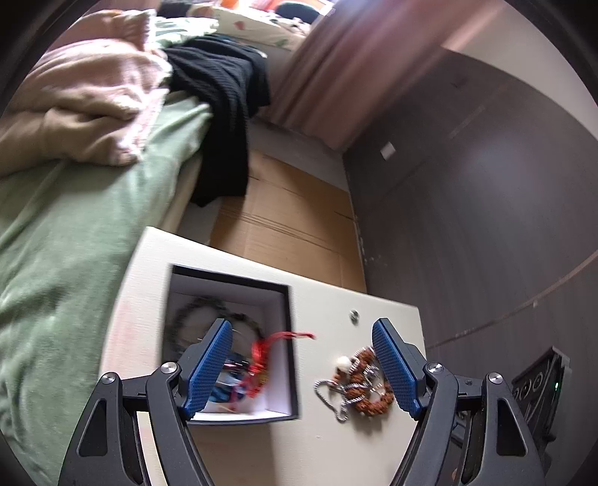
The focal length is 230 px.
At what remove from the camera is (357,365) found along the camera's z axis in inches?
9.53

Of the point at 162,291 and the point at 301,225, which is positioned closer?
the point at 162,291

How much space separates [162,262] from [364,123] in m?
1.509

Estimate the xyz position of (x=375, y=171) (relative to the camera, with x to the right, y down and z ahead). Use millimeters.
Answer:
(413, -490, 1167)

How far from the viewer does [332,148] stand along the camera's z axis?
4.762 feet

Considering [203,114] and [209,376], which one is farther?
[203,114]

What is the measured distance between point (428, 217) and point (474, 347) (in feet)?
1.693

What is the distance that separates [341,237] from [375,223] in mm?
184

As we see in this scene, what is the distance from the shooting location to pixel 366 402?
0.712 ft

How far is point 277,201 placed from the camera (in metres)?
0.991

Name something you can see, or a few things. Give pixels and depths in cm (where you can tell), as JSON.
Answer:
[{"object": "dark bead bracelet", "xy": [192, 306]}, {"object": "small silver ring", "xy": [353, 316]}, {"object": "black garment", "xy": [224, 112], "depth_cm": 44.1}, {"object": "black box", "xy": [290, 359], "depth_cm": 17.2}, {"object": "cream table", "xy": [329, 449], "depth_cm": 18.7}, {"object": "green sheet", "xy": [67, 243]}]

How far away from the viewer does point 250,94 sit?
741mm

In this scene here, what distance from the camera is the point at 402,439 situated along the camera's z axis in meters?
0.229

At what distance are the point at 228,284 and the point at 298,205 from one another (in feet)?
2.994

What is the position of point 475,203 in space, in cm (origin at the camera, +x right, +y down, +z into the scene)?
(59.8, -19.3, 60.5)

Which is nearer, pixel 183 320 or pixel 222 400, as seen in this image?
pixel 222 400

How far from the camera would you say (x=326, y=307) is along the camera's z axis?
28.2cm

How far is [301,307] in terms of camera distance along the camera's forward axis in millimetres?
264
